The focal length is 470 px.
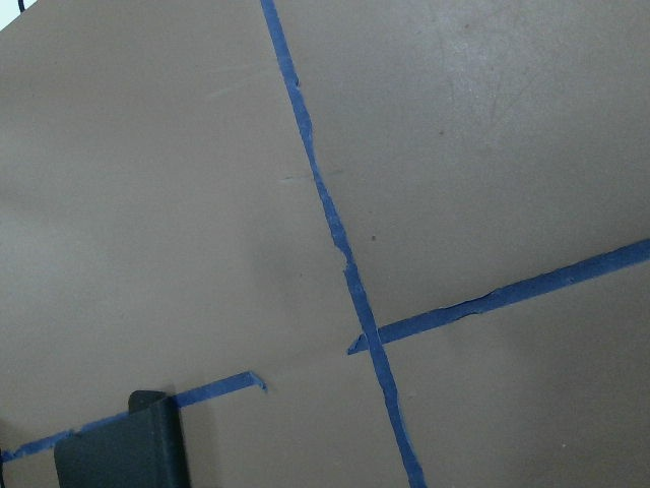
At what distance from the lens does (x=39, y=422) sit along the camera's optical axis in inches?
15.89

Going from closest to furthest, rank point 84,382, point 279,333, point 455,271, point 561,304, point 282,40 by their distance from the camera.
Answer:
point 561,304 < point 455,271 < point 279,333 < point 282,40 < point 84,382

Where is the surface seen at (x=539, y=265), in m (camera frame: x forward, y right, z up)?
(0.255, 0.116, -0.013)

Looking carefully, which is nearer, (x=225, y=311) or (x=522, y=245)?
(x=522, y=245)

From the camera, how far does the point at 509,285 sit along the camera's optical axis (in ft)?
0.85

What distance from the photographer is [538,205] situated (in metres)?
0.26

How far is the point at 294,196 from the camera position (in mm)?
321

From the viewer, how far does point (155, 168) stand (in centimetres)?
37.5

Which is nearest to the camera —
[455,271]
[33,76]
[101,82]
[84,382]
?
[455,271]

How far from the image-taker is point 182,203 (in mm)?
361

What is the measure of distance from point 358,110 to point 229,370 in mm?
199

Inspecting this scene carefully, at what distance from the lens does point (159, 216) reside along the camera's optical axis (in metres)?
0.37

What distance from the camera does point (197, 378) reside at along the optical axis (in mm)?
340

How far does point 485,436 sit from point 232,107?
10.86 inches

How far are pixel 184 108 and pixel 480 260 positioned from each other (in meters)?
0.25

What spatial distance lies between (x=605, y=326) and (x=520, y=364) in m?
0.05

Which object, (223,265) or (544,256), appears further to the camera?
(223,265)

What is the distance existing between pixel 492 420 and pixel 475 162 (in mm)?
145

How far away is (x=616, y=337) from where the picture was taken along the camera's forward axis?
237 millimetres

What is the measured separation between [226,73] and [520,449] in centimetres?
31.5

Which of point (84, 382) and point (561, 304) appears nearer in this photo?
point (561, 304)

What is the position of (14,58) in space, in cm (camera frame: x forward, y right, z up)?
(46.4, -31.0, 18.3)

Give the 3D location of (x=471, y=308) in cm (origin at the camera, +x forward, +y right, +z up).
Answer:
(26.7, 8.3, -3.8)
